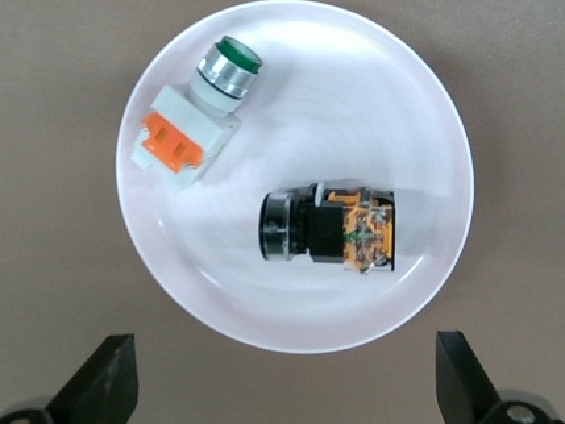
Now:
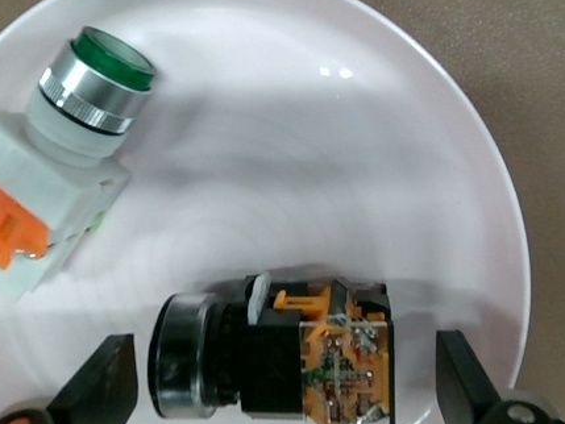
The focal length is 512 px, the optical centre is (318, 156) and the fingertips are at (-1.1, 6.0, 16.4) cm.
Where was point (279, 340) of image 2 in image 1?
[332, 214]
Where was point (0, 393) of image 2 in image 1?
[162, 248]
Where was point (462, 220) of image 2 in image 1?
[439, 156]
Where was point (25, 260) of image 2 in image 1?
[187, 169]
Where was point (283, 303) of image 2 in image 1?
[333, 198]
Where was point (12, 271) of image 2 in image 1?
[179, 175]
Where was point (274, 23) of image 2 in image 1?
[332, 34]
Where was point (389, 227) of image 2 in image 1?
[396, 158]
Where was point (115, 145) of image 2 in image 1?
[237, 105]
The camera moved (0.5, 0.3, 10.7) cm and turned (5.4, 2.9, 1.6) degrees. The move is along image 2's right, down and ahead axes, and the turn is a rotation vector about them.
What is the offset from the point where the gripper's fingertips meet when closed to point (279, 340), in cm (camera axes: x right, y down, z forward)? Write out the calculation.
Same point in image 1: (332, 214)
Lens distortion: small
With the camera's turn undone = (332, 214) rotated by (-5.4, -2.9, -1.6) degrees = (308, 263)
Disparity in y = 263 - 340 = -77 px
Pixels from centre = 263 - 156 = 107 px
Depth = (focal length × move down - pixels from centre × move ahead) / disparity = (512 × 0.3 - 107 × 10.7) / (-77) = (153.6 - 1144.9) / (-77) = -991.3 / (-77) = 12.9 cm
Right of the camera = (x - centre x) × depth / focal length = (279 - 318) × 12.9 / 512 = -1.0 cm
Down from the camera = (y - centre y) × depth / focal length = (340 - 156) × 12.9 / 512 = 4.6 cm
From the fingertips = (right, down, depth) - fingertips = (-1.0, 4.6, 12.9) - (-1.1, 6.0, 16.4) = (0.1, -1.4, -3.5) cm
Between the fingers? maybe
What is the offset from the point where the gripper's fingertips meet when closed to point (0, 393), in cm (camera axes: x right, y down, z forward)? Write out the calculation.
Same point in image 1: (162, 248)
Lens distortion: small
With the camera's turn undone = (162, 248) rotated by (-5.4, -2.9, -1.6) degrees = (133, 306)
Disparity in x = 133 - 0 = 133 px
Pixels from centre = 133 - 318 = -185 px
Depth = (focal length × move right - pixels from centre × move ahead) / disparity = (512 × 0.5 - (-185) × 10.7) / 133 = (256 - (-1979.5)) / 133 = 2235.5 / 133 = 16.8 cm
Right of the camera ≈ -10.6 cm
Down from the camera ≈ 7.9 cm
From the fingertips = (right, down, depth) - fingertips = (-10.6, 7.9, 16.8) - (-1.1, 6.0, 16.4) = (-9.5, 1.9, 0.4) cm
Between the fingers? no
